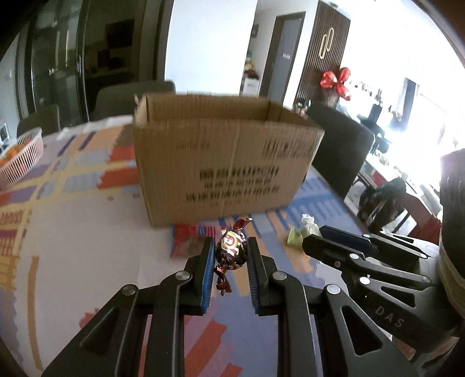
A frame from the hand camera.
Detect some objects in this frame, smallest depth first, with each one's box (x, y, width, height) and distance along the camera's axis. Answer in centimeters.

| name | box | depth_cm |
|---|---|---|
| cardboard box | [133, 94, 191, 132] | 17.6 |
| red snack packet | [170, 224, 57, 34] | 21.8 |
| dark chair | [92, 81, 83, 39] | 54.9 |
| dark chair | [307, 101, 67, 97] | 61.5 |
| red balloon | [338, 67, 13, 16] | 176.7 |
| red balloon | [335, 82, 16, 19] | 180.4 |
| red balloon | [320, 71, 18, 17] | 182.4 |

